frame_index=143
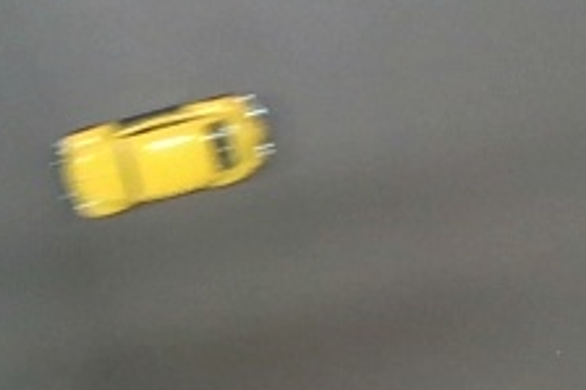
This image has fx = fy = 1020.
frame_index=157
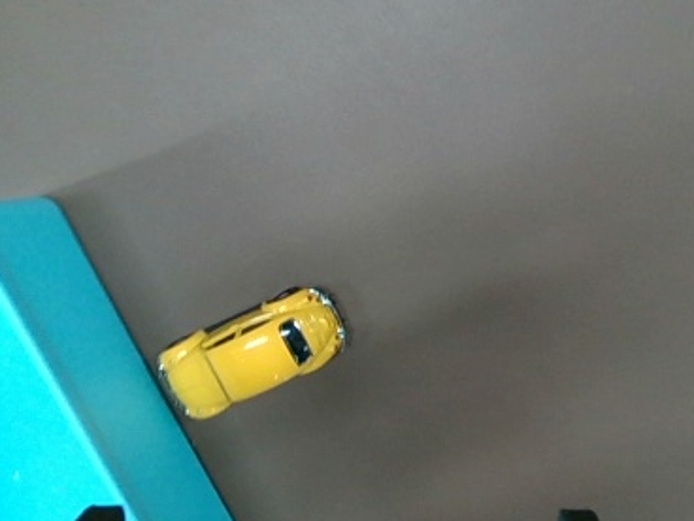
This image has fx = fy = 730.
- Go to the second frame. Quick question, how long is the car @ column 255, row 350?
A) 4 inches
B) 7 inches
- A)
